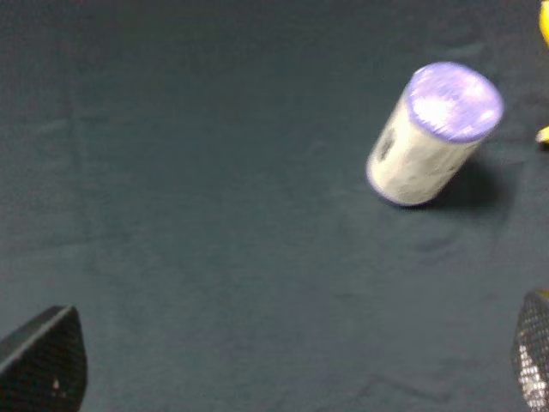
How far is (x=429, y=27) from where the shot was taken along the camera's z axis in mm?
546

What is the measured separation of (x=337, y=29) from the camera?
20.72 inches

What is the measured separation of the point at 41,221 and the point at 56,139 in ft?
0.23

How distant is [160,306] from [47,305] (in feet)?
0.25

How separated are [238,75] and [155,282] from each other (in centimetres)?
20.8

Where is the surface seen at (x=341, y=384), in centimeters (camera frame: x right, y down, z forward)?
(4.3, 12.2, 36.2)

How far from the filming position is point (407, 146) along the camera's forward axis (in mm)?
380

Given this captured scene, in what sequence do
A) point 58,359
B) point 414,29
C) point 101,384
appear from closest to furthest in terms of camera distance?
point 58,359 < point 101,384 < point 414,29

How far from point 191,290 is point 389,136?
0.620 ft

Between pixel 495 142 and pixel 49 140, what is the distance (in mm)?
389

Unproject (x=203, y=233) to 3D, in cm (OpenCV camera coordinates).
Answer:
(-5.8, 1.9, 40.2)

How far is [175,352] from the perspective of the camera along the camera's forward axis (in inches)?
14.17

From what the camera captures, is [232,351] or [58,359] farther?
[232,351]

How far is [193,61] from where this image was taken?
481 mm

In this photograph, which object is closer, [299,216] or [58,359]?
[58,359]

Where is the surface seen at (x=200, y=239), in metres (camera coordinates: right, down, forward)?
(-0.061, 0.024, 0.400)

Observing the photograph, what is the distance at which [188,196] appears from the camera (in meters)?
0.41

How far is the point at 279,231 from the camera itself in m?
0.41

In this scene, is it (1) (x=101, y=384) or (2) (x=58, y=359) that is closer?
(2) (x=58, y=359)

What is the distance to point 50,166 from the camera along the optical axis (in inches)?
16.11

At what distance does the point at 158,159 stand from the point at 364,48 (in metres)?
0.24

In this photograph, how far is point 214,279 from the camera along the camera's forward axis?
388 millimetres

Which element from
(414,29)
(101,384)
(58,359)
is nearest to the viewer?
(58,359)
